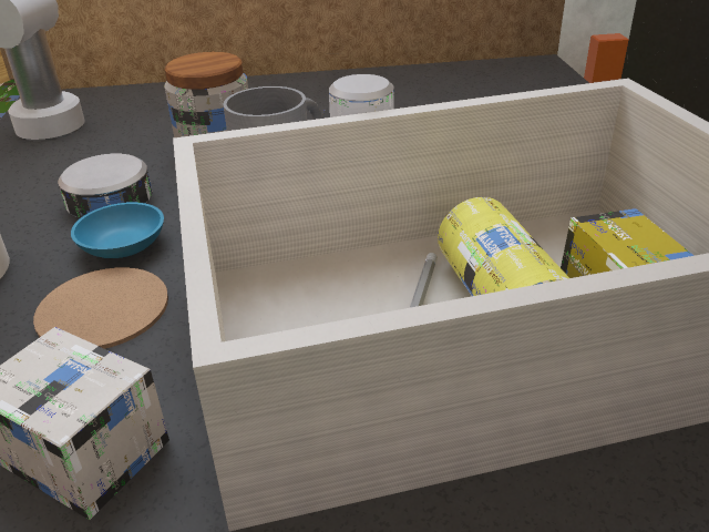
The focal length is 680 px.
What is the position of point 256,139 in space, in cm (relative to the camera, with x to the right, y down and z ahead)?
(-7.4, -9.6, 50.7)

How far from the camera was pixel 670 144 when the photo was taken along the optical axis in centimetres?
51.9

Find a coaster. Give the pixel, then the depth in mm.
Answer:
(104, 306), 526 mm

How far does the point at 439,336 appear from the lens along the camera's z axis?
0.323 meters

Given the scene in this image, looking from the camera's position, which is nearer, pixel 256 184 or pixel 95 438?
pixel 95 438

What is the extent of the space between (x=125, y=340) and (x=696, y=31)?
78.1cm

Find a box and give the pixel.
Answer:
[70,419]

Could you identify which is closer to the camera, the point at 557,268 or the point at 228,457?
the point at 228,457

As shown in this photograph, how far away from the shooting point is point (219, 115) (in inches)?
27.71

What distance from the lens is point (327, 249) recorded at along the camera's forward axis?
578 mm

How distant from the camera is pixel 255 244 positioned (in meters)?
0.557

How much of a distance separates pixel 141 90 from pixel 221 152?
1.675ft

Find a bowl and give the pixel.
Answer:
(117, 229)

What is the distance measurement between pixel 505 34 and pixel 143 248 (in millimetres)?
679

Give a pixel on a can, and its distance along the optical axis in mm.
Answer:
(104, 183), 634 mm

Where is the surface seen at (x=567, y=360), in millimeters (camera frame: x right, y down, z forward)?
(111, 50, 356)

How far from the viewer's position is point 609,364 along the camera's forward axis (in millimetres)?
366

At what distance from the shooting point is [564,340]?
1.139 ft

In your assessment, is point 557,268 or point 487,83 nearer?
point 557,268

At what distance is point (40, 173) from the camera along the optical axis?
0.736 m

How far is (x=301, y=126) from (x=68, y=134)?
0.439m
